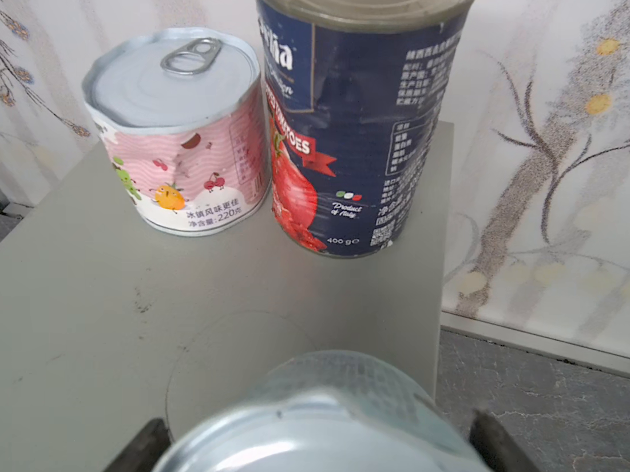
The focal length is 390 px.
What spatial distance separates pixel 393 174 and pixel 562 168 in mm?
331

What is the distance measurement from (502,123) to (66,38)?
0.475 metres

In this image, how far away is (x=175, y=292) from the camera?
0.175 metres

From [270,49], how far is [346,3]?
29 mm

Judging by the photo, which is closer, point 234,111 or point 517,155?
point 234,111

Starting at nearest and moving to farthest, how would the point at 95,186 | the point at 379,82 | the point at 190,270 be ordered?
the point at 379,82 → the point at 190,270 → the point at 95,186

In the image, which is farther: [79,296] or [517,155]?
[517,155]

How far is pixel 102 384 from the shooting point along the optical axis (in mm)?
151

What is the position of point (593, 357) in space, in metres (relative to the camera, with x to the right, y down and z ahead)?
(0.389, 0.159, 0.543)

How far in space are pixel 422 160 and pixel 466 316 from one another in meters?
0.483

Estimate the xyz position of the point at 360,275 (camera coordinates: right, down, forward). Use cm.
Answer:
(2.2, 1.7, 18.3)

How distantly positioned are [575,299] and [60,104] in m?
0.716

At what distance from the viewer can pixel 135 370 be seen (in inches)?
6.10

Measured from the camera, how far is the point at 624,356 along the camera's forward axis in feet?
1.815

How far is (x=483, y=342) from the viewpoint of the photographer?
21.30 inches

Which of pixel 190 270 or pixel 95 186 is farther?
pixel 95 186

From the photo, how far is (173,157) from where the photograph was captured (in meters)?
0.156

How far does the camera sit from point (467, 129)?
387 millimetres

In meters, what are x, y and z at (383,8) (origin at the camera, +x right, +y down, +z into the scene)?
(0.020, -0.061, 0.110)

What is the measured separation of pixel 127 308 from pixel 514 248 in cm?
45.0

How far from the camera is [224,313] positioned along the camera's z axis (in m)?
0.170

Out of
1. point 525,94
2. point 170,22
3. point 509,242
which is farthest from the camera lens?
point 509,242

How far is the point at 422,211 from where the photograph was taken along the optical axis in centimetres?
20.7
